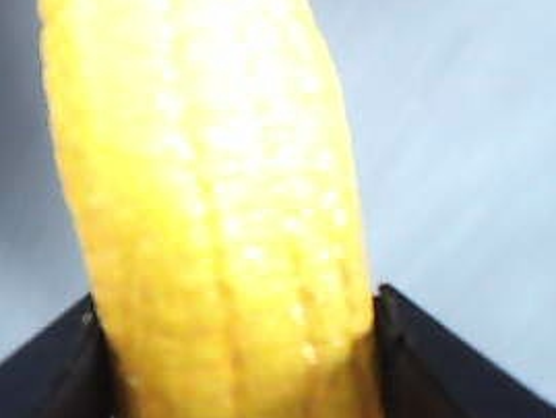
How far away does the corn cob at (197, 230) sit from the point where this was shot?
A: 17.5 centimetres
B: 6.2 centimetres
C: 10.5 centimetres
Answer: C
How far away does the point at (257, 212) sit from the point where this was shot?
A: 10.6 centimetres
B: 19.0 centimetres
Answer: A
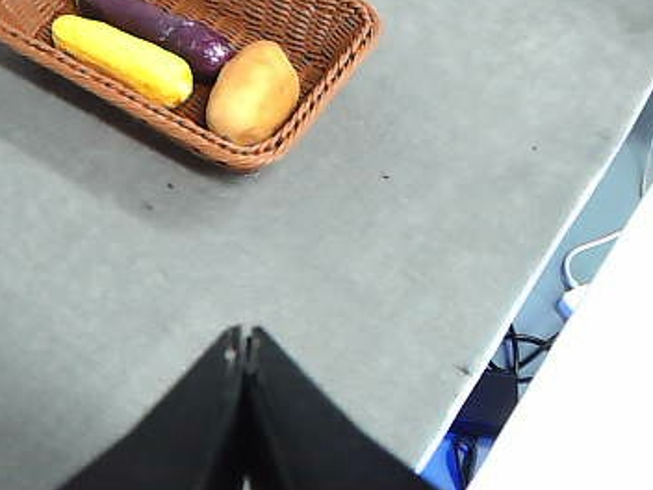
How far away does the basket at (175, 26) sit from the point where this was shot?
A: 138.9 centimetres
B: 63.1 centimetres
C: 206.0 centimetres
D: 93.6 centimetres
Answer: B
How far away does the point at (321, 407) sit from the point where this was shot?
A: 7.3 centimetres
B: 10.4 centimetres
Answer: B
